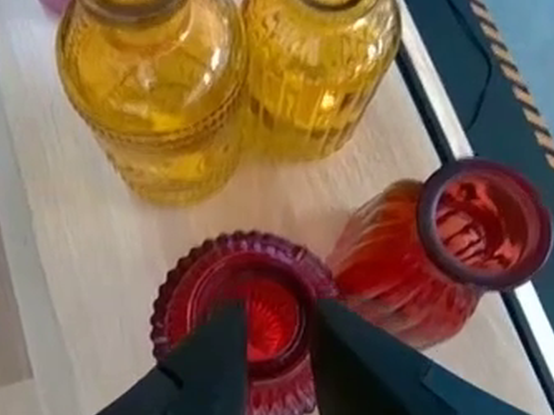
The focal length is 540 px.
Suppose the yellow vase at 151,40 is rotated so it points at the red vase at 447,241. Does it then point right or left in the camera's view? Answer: Right
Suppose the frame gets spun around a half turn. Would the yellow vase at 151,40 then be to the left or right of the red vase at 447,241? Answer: Right
